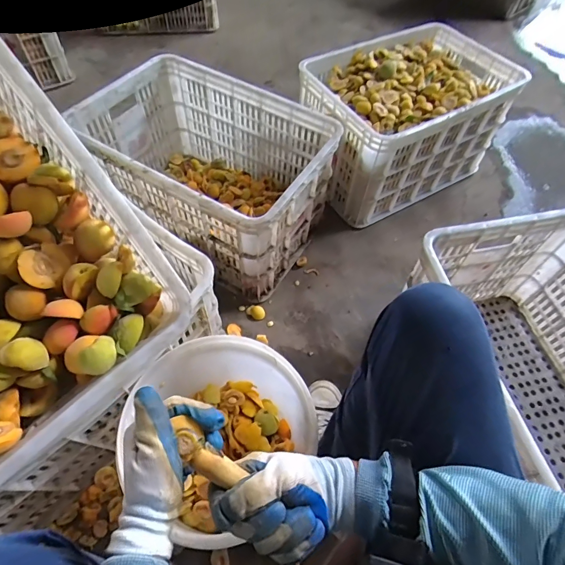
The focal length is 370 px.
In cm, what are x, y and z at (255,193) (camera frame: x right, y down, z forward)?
(-6.8, -22.5, 94.6)

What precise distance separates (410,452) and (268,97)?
2.529 feet

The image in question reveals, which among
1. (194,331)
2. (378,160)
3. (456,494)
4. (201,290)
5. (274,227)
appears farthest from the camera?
(378,160)

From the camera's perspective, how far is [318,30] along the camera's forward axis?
1.77m

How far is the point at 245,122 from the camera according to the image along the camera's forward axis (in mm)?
922

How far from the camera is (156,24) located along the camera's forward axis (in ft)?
4.96

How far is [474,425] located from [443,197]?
0.90 metres

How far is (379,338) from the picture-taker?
1.409 ft

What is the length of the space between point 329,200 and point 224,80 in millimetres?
389

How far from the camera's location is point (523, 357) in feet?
2.75

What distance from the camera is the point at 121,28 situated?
1.49 metres

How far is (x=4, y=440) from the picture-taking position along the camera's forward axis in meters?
0.40

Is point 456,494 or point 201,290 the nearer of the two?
point 456,494

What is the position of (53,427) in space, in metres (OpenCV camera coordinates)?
(-0.243, 0.155, 0.396)

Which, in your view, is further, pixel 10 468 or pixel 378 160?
pixel 378 160

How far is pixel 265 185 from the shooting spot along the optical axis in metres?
0.99

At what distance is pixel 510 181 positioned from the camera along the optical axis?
3.754 ft

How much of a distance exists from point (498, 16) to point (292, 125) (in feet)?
4.60

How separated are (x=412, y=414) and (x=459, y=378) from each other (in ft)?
0.20

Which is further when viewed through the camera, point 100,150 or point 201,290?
point 100,150

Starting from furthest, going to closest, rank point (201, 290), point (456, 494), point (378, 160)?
point (378, 160)
point (201, 290)
point (456, 494)

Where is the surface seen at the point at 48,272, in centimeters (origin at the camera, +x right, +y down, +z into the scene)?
(-29.1, -1.2, 46.2)

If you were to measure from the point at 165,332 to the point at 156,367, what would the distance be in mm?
132
